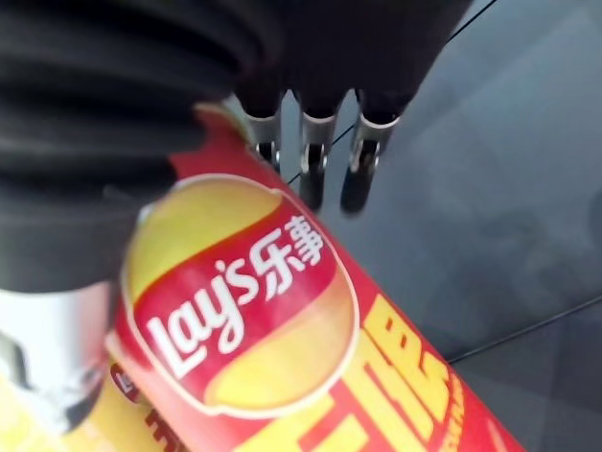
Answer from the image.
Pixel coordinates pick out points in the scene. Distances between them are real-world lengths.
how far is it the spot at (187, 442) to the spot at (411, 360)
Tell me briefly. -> 2.3 inches
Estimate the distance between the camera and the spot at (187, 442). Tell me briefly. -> That's 2.7 inches.
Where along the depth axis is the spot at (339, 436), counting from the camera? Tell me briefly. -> I'd estimate 2.5 inches.
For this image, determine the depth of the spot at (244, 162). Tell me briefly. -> Depth: 3.2 inches.
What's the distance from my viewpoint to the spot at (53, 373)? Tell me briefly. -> 2.4 inches from the camera.
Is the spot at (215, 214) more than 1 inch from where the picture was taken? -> yes
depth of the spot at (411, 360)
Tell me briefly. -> Roughly 3.0 inches.
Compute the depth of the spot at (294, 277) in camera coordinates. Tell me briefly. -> It's 2.8 inches away.
